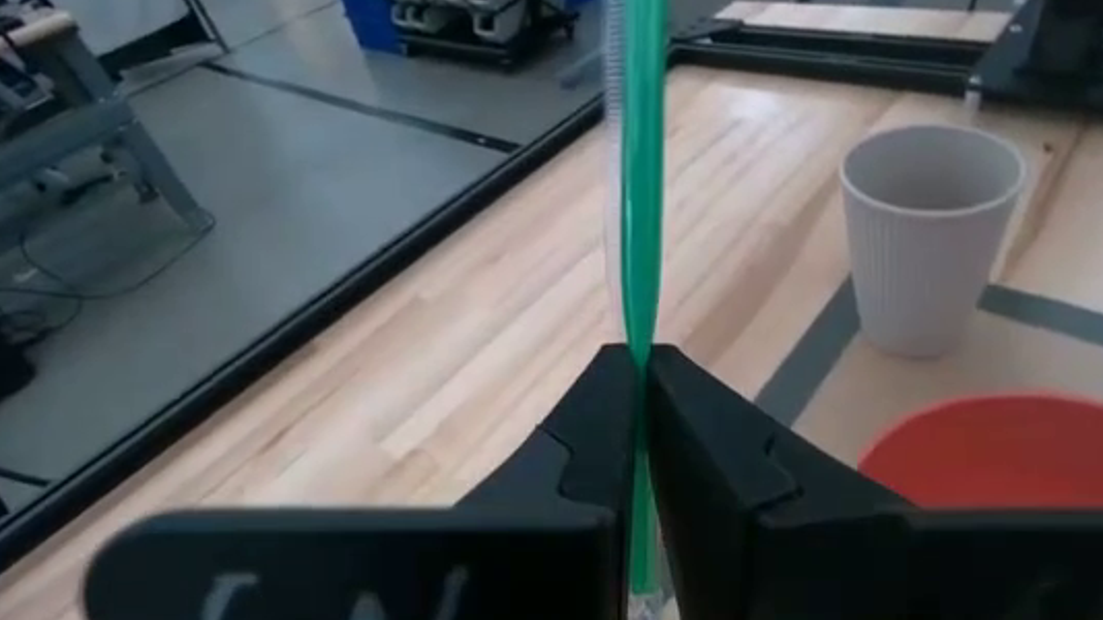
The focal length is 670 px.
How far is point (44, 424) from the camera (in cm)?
189.7
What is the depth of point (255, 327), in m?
2.034
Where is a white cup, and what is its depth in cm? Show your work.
Position in the image: (932, 176)
Opposite edges: (870, 342), (951, 127)
Apparent size = √((951 - 870)² + (342 - 127)²) = 230 px
Real size ≈ 12.5 cm
Distance = focal length × real size / apparent size = 670 × 12.5 / 230 = 36.4 cm
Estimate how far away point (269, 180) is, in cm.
284.2
